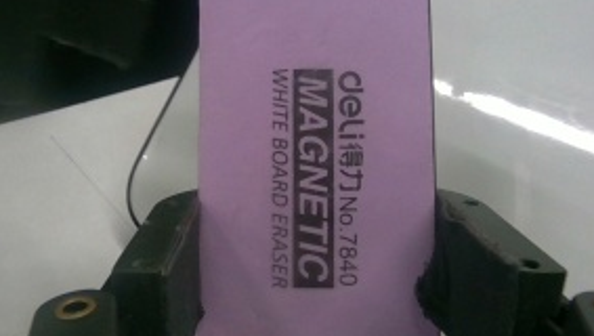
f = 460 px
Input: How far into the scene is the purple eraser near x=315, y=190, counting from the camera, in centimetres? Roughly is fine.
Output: 9cm
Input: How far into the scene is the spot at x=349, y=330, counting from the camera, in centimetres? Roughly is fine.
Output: 9cm
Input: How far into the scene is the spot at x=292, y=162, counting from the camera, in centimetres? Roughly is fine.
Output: 9cm
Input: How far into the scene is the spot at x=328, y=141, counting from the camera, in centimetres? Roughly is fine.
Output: 9cm
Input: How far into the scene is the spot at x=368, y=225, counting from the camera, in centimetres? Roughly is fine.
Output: 9cm
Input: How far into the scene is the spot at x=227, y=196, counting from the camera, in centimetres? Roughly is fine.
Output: 9cm
